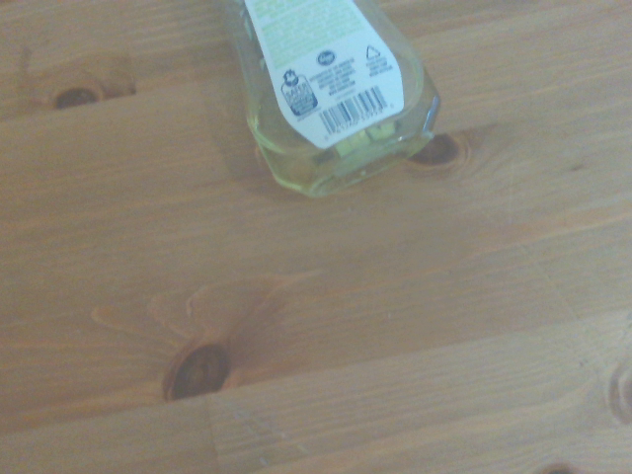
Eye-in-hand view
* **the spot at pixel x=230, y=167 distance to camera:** 265 millimeters
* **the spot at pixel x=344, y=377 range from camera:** 252 millimeters
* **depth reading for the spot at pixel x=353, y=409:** 251 millimeters
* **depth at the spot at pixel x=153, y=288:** 259 millimeters
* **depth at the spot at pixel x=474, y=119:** 265 millimeters
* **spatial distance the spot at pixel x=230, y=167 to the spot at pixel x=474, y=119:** 110 millimeters
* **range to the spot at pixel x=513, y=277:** 256 millimeters
